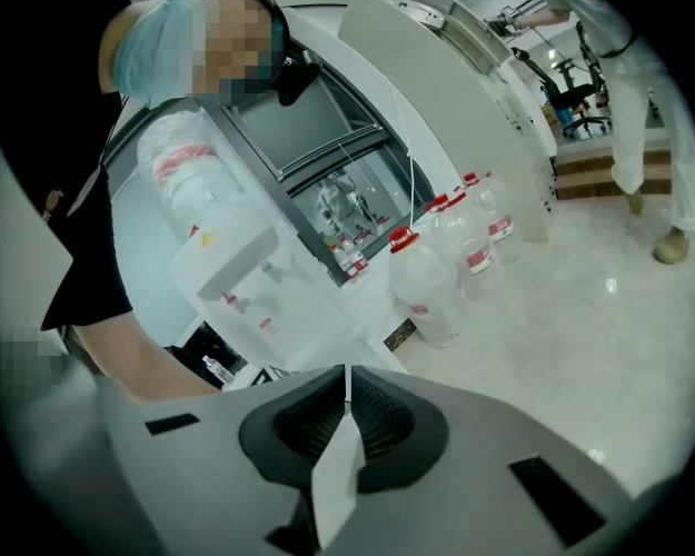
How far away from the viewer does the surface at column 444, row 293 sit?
~58.2 centimetres
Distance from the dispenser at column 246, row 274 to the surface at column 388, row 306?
~65.5 centimetres
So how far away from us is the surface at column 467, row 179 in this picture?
~76.2 centimetres
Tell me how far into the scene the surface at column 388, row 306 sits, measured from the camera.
~82.7 centimetres
